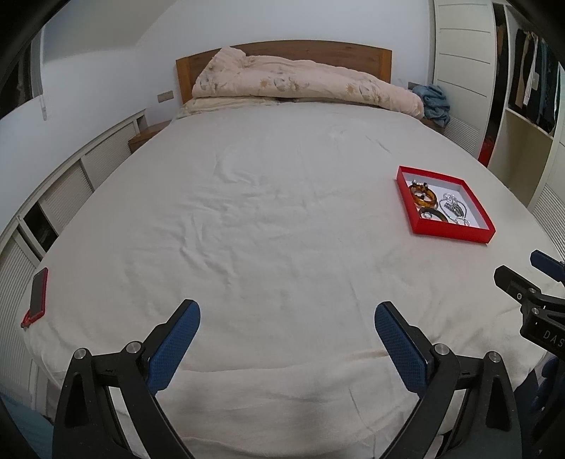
The spot at [332, 252] is at a depth of 32.9 centimetres.
The distance between the lens and the spot at [262, 325] is 25.1 centimetres.
In the comparison between the spot at [329, 66] and the spot at [350, 316], the closer to the camera is the spot at [350, 316].
